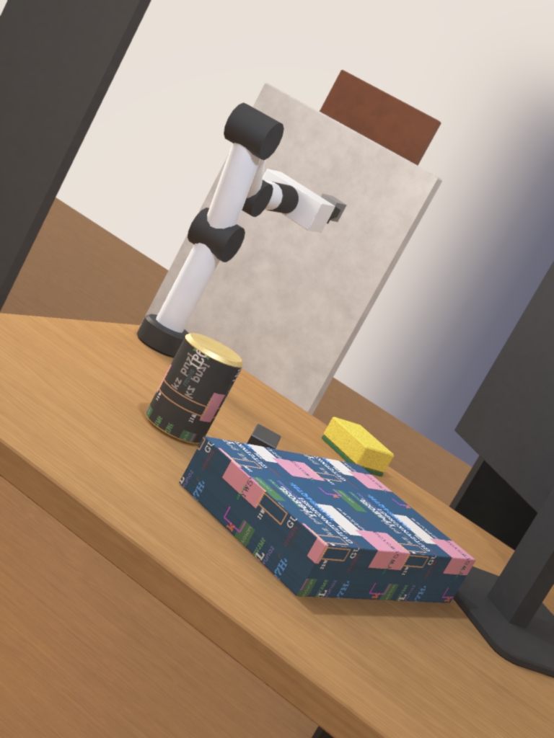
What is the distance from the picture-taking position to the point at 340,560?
116.9 cm

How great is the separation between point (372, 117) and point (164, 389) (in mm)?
3356

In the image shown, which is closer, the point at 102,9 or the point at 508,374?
the point at 508,374

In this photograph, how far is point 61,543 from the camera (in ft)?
9.763

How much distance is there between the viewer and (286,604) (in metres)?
1.123

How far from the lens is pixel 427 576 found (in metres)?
1.291

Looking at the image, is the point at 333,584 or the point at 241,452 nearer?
the point at 333,584

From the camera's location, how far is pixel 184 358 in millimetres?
1383

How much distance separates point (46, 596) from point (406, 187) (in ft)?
5.066

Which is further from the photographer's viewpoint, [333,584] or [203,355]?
[203,355]

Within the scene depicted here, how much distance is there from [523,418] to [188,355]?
1.408 feet

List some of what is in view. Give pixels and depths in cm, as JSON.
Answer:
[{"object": "sponge", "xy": [357, 446], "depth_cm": 167.1}]

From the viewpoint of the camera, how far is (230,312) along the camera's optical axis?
371.1cm

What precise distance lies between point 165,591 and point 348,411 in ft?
15.688

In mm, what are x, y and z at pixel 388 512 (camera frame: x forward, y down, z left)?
(1342, 155, -121)

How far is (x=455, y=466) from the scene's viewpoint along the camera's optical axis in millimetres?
5888

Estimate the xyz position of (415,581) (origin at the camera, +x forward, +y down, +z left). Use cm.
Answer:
(128.1, 22.0, -14.4)

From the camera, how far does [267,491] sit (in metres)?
1.199
